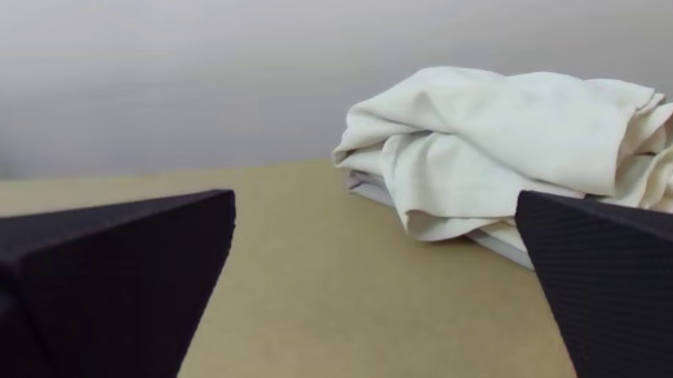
Query: The point at x=547, y=172 is how far from the camera?
Options: 0.559 meters | 0.378 meters | 0.256 meters
Result: 0.256 meters
Query: More than 0.032 meters between the camera and the point at x=569, y=312?
Options: Yes | No
Result: Yes
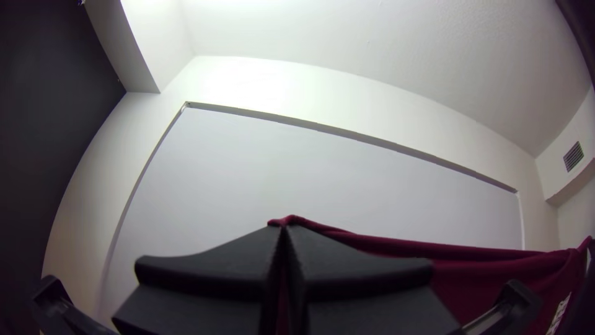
Query: The point at x=143, y=224 is how far from the camera?
Options: 1.355 meters | 0.653 meters
Result: 0.653 meters
Query: More than 1.4 meters between the camera and the point at x=450, y=190?
Options: Yes | No
Result: No
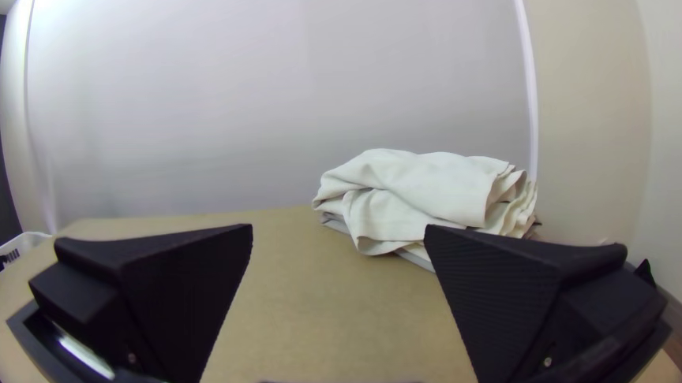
Query: The point at x=415, y=358 is how far from the camera?
Options: 0.575 meters | 0.991 meters | 0.333 meters | 0.193 meters
Result: 0.193 meters
Query: More than 1.1 meters between the camera and the point at x=204, y=135?
Options: Yes | No
Result: No
